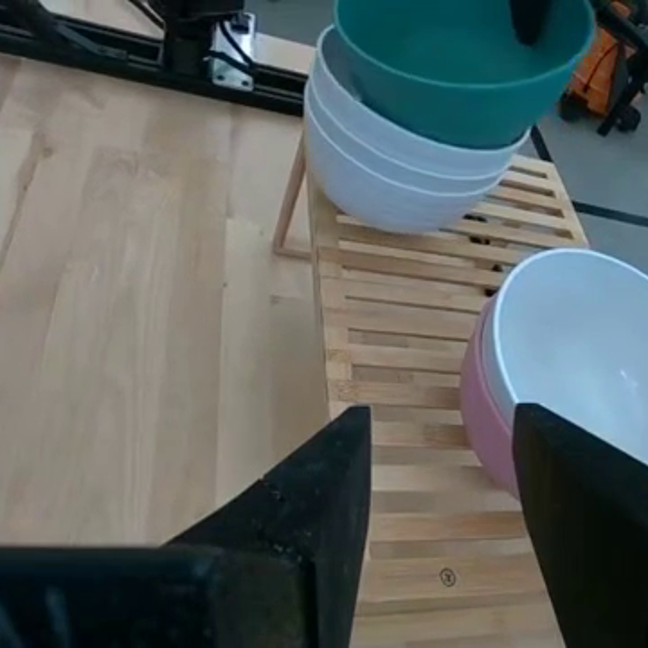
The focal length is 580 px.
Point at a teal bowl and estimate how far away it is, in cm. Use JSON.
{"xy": [456, 42], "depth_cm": 39.9}
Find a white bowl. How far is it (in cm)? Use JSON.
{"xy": [600, 351], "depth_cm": 35.4}
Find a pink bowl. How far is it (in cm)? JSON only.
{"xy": [486, 429], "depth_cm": 29.1}
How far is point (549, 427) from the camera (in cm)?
9.2
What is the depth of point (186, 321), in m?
0.532
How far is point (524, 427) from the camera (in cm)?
9.8
